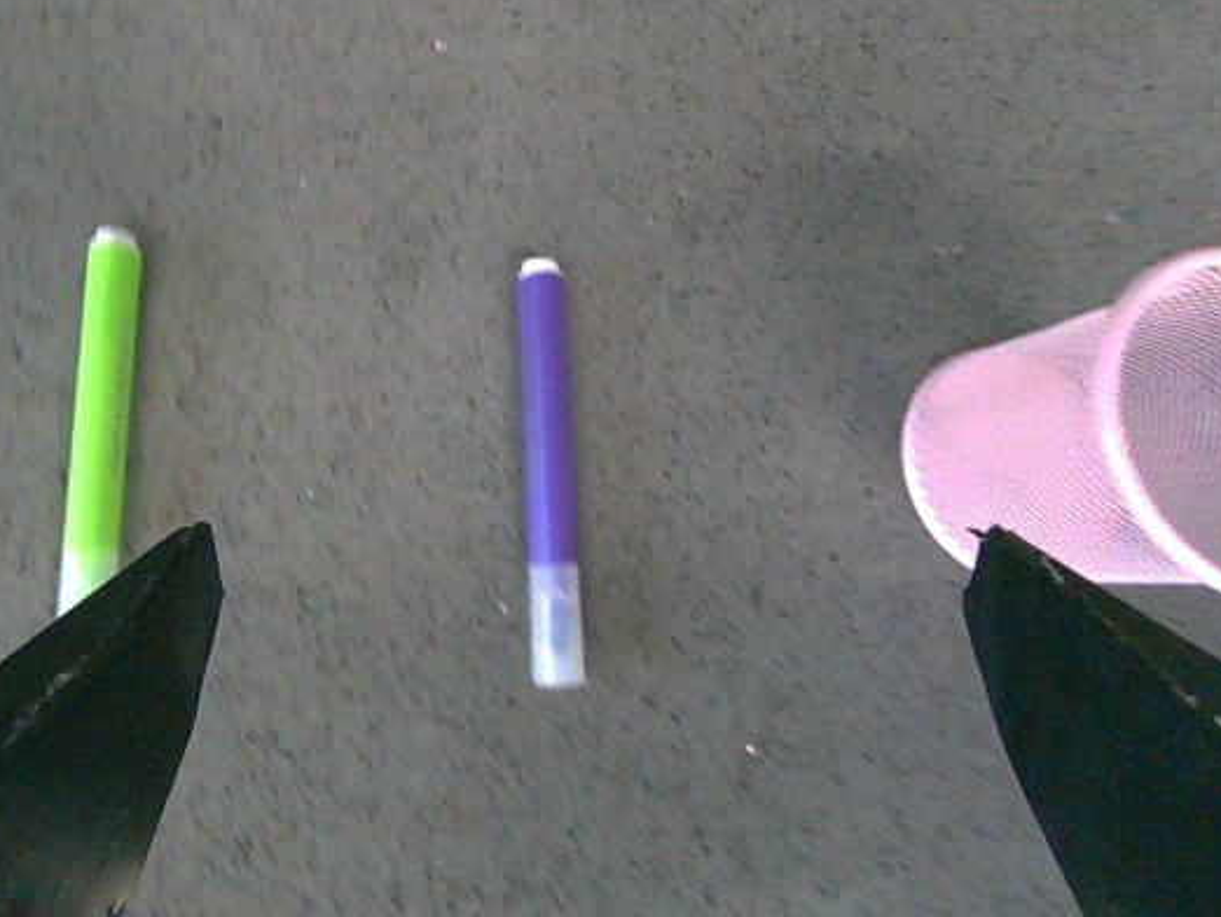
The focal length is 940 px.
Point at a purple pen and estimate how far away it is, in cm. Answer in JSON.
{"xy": [550, 424], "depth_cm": 29.0}
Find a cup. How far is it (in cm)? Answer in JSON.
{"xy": [1063, 447], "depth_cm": 24.0}
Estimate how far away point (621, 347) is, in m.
0.31
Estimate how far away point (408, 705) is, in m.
0.27
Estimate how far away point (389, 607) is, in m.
0.28
